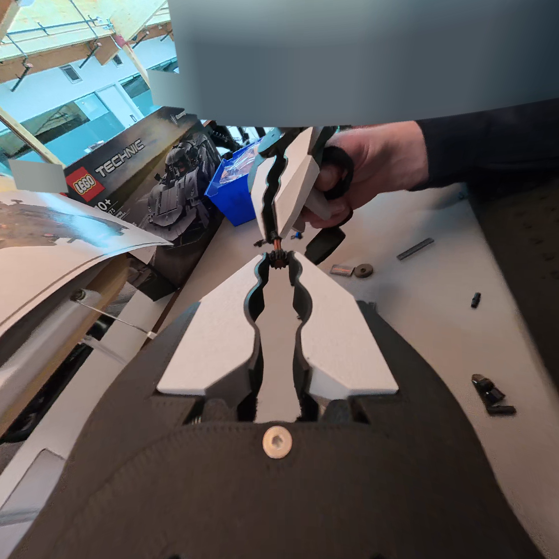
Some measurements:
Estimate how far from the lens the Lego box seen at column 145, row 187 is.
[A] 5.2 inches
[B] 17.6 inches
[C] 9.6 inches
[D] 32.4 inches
B
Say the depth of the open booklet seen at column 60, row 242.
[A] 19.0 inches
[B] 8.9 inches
B
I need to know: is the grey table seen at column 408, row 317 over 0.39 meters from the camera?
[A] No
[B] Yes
A
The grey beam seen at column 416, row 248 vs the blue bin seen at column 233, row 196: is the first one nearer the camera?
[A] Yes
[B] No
A
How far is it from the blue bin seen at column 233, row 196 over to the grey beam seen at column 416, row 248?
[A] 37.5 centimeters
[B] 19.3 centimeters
A
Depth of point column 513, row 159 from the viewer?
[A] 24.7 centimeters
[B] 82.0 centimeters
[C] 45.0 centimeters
A
